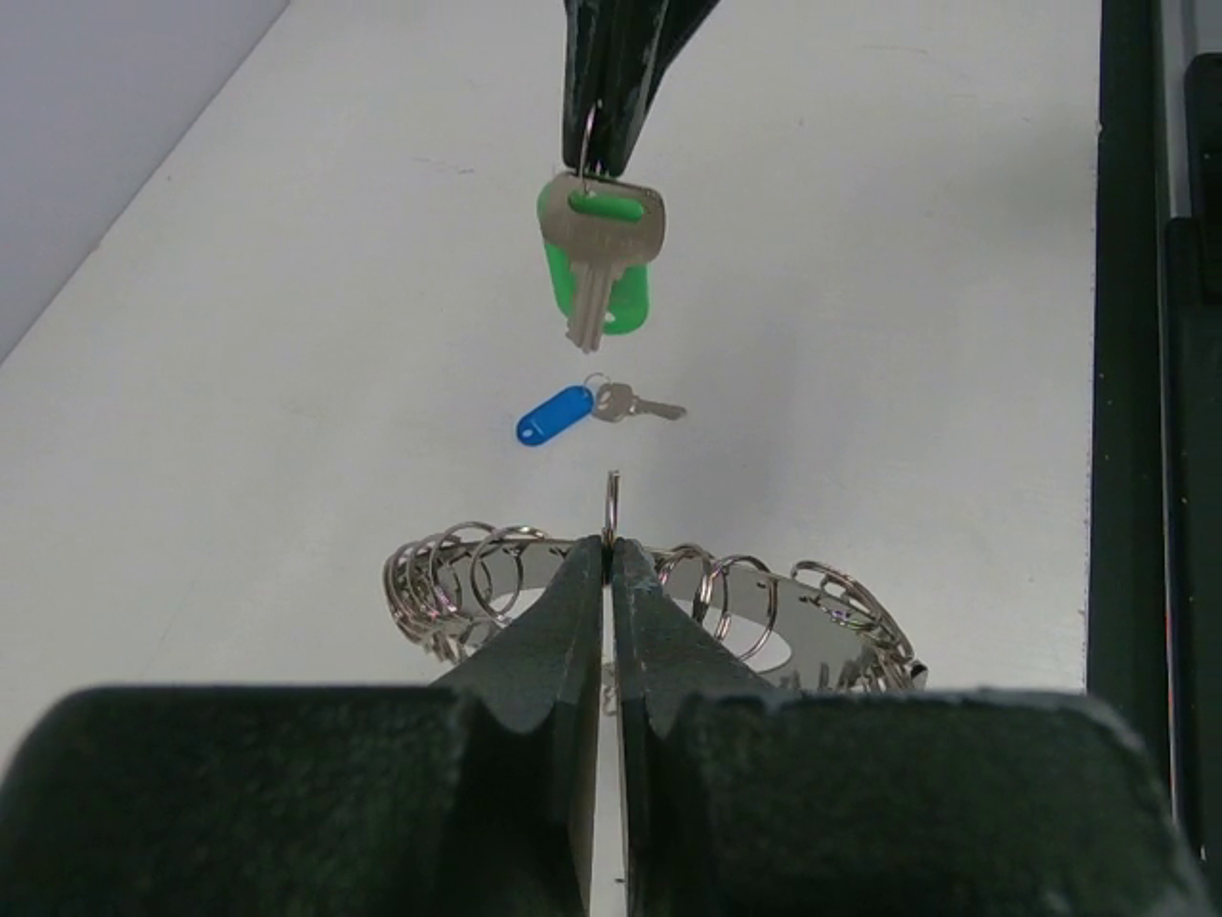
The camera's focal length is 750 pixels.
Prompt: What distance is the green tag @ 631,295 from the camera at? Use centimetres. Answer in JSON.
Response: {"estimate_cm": 16.3}

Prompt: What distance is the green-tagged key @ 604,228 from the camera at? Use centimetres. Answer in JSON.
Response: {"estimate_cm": 14.8}

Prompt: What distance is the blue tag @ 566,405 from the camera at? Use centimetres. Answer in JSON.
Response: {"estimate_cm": 42.5}

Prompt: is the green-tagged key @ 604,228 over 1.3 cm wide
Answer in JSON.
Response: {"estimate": true}

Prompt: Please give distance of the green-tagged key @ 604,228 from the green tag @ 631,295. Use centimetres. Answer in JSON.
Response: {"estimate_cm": 1.9}

